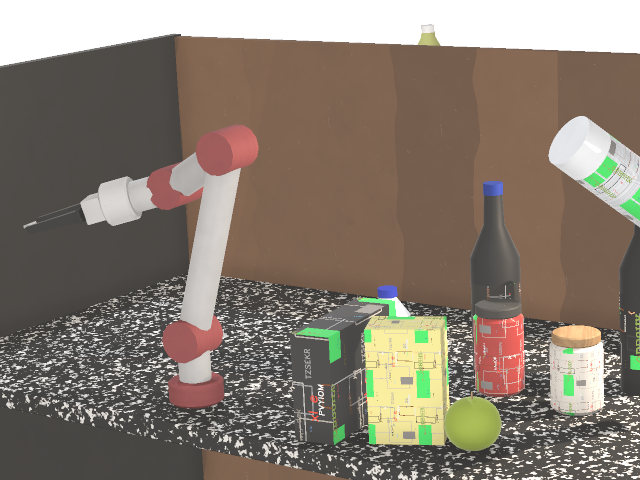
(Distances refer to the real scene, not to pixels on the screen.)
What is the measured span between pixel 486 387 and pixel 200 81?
1.02 m

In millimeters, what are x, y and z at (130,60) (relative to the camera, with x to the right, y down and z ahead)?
(-349, -330, 3376)

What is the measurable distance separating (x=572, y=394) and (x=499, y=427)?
17.5 centimetres

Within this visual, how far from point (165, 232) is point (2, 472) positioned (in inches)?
22.64

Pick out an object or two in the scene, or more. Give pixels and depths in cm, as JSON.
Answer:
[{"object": "jar", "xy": [499, 347], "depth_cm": 269.6}]

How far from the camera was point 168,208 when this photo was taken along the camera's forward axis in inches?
109.58

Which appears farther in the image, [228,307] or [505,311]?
[228,307]

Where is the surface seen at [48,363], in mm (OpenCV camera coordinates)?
(-445, 202, 3005)

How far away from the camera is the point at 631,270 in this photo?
8.713 feet

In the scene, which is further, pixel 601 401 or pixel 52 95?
pixel 52 95

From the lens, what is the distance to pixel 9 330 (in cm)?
318.9

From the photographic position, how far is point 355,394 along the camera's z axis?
2.59 m

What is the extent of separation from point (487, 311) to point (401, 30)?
228.7 centimetres

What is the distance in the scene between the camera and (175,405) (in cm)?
274.8

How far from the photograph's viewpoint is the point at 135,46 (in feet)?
11.10

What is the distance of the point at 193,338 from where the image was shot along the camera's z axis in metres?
2.71

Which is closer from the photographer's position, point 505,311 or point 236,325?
point 505,311

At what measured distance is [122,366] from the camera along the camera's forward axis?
2.97 m
